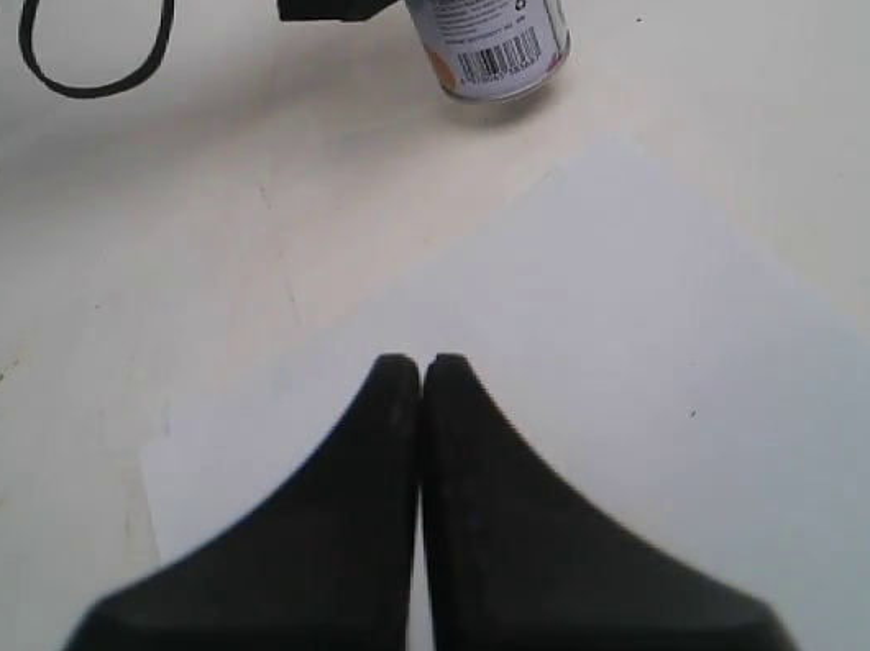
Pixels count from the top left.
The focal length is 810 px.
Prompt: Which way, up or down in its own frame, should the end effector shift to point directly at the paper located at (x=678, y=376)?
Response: down

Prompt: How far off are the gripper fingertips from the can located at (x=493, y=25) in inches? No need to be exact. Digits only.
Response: 9

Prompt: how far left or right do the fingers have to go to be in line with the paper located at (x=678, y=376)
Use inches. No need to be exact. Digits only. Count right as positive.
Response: 3

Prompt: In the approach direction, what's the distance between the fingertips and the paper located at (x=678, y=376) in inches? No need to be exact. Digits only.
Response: 5

